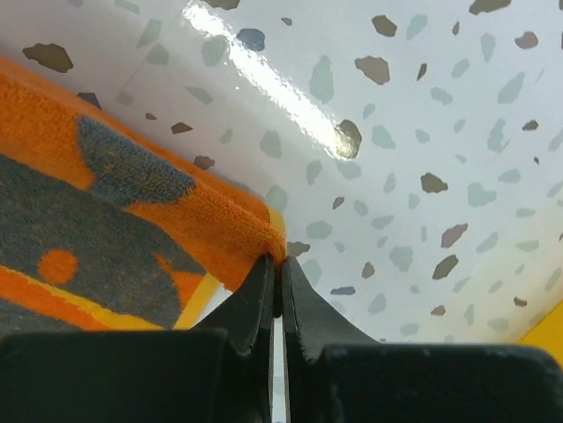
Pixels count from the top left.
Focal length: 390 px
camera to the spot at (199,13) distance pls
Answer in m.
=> The spot at (199,13) sits about 0.179m away.
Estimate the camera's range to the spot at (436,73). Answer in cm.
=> Somewhere near 21.0cm.
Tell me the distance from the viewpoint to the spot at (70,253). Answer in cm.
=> The camera is 20.2cm from the spot at (70,253).
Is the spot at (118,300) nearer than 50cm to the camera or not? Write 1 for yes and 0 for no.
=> 1
